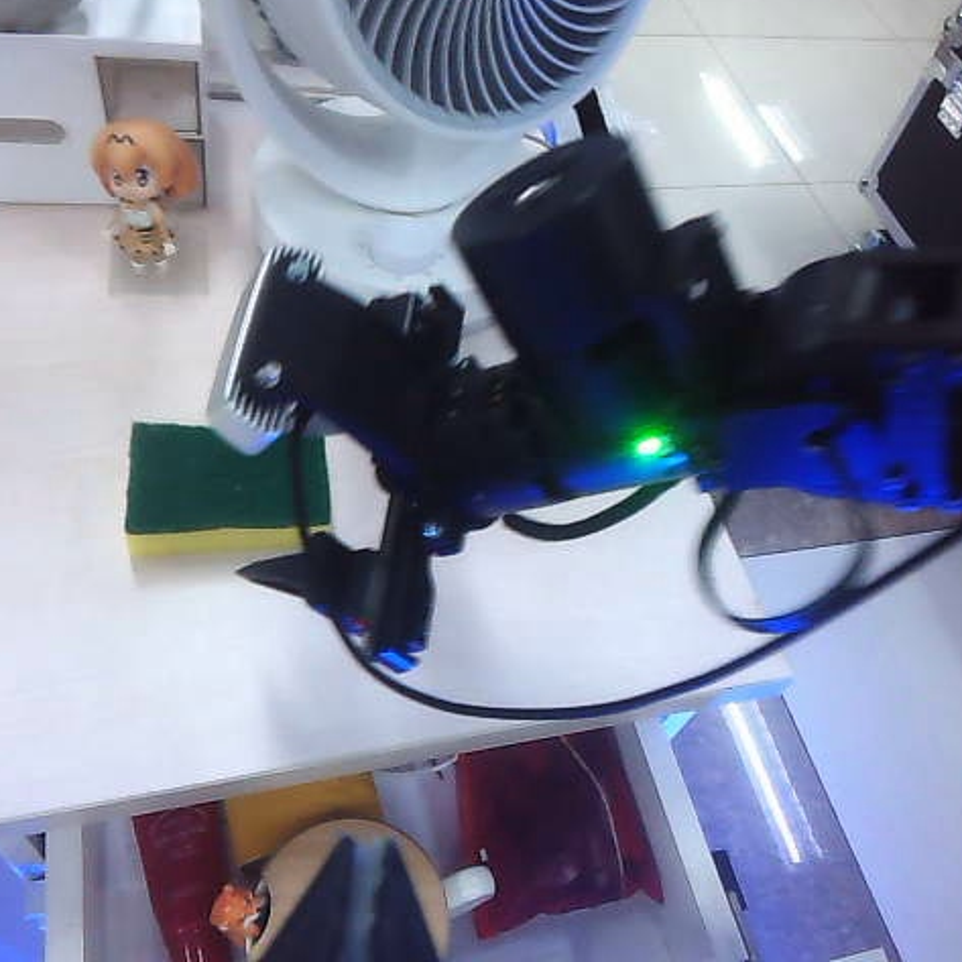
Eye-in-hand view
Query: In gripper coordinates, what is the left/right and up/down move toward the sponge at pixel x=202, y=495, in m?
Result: 0.125 m to the left, 0.160 m down
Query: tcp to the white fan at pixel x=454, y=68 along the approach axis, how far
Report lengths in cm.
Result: About 43.7 cm
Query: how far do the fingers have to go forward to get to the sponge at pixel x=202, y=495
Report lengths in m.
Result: About 0.346 m
